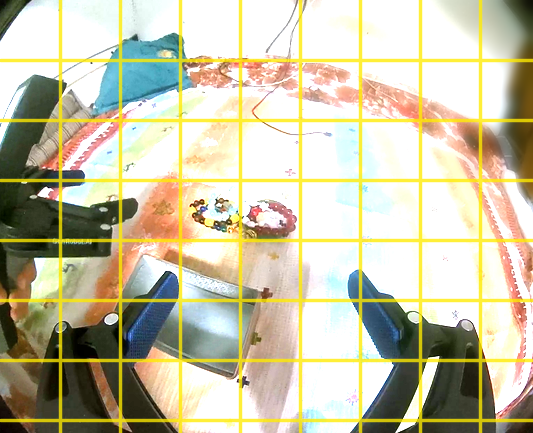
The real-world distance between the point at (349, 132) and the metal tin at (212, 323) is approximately 52.8 cm.
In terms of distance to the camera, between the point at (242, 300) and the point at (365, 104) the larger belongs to the point at (365, 104).
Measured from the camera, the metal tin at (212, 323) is 22.8 cm away.
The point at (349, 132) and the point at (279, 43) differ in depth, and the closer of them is the point at (349, 132).
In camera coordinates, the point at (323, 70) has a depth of 71.3 cm.
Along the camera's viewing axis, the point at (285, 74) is 71.0 cm out.
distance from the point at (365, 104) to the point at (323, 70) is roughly 24.3 cm
